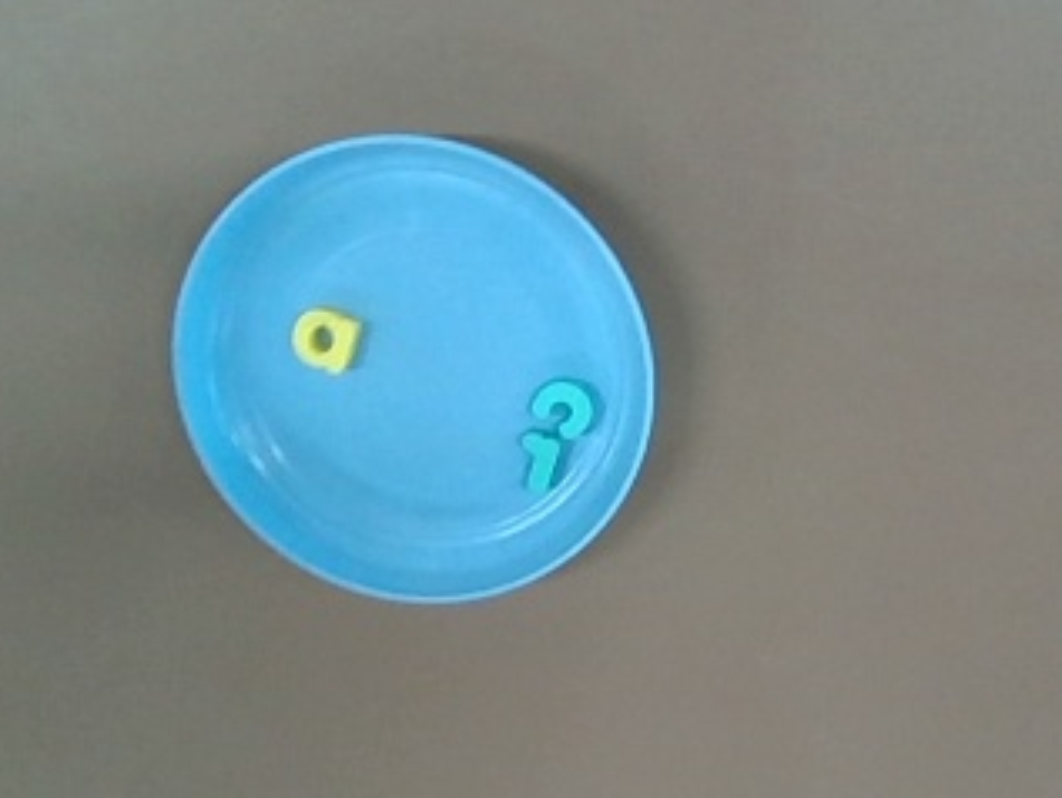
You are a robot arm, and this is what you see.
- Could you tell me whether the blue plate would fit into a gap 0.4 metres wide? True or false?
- True.
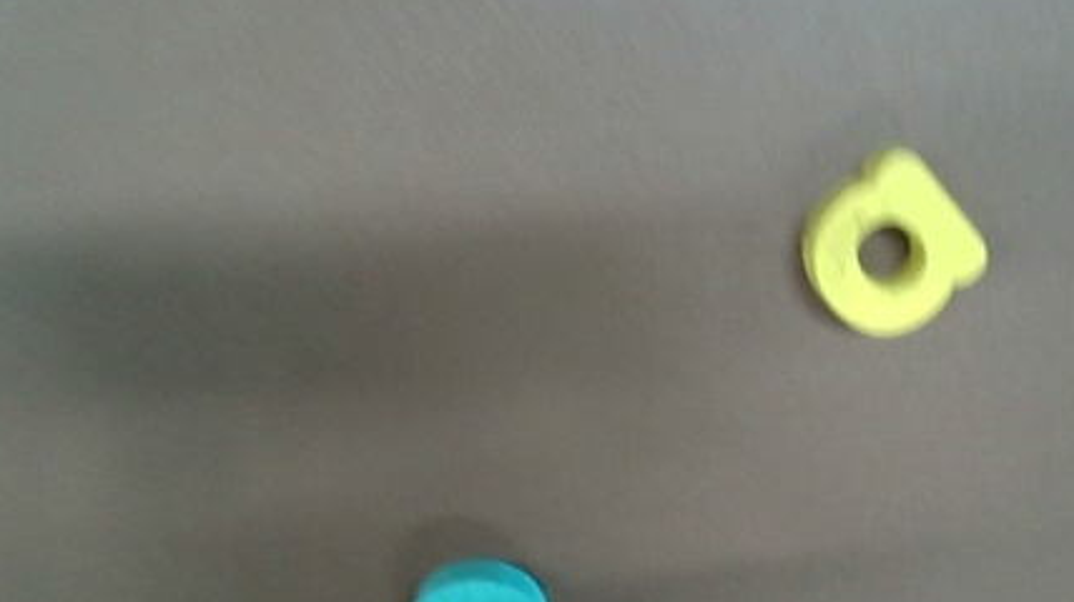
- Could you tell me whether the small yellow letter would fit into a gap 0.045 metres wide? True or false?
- True.
